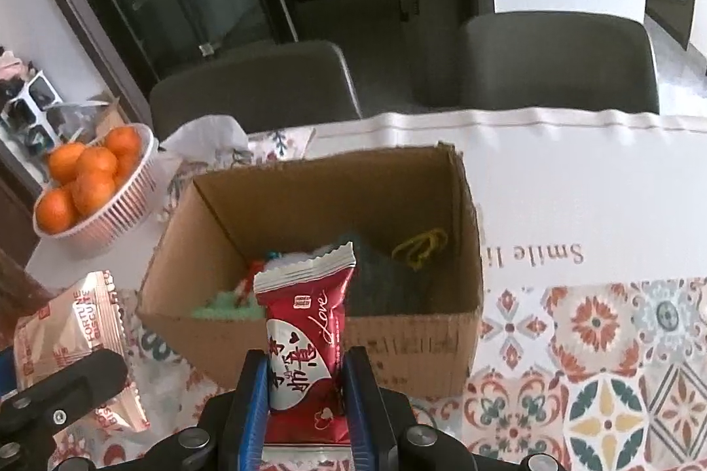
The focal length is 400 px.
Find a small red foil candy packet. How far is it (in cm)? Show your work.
Location: (303, 297)
Opposite edges: (304, 261), (304, 443)
Size in pixels = 443 - 261 = 182 px
Actual size ≈ 5.6 cm
Distance = focal length * actual size / size in pixels = 400 * 5.6 / 182 = 12.3 cm
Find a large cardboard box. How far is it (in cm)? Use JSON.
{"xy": [241, 214], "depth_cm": 38.5}
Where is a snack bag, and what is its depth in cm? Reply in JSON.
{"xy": [81, 320], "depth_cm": 13.8}
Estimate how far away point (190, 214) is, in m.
0.354
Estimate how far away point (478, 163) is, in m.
0.468
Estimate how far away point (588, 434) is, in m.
0.257
